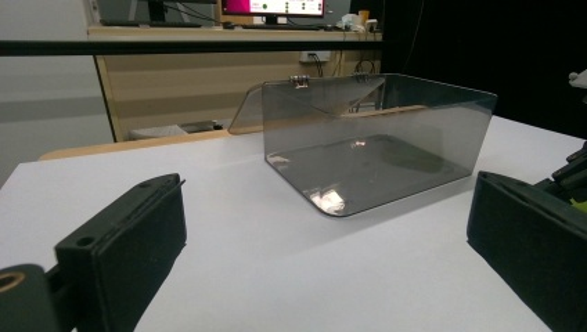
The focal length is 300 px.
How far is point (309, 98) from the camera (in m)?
0.404
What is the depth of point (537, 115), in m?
1.189
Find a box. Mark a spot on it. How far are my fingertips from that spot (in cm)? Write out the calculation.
Where the fingertips would meet: pixel (322, 183), depth ≈ 11.2 cm
Box: pixel (374, 136), depth ≈ 25.5 cm
Ahead = object depth - fingertip depth = 25.5 - 11.2 = 14.3 cm
Right of the fingertips ≈ 5.8 cm
Down from the fingertips ≈ -3.1 cm
Straight-line distance = √(ahead² + right² + down²) = √(14.3² + 5.8² + (-3.1)²) = 15.7 cm
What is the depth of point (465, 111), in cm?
30.5
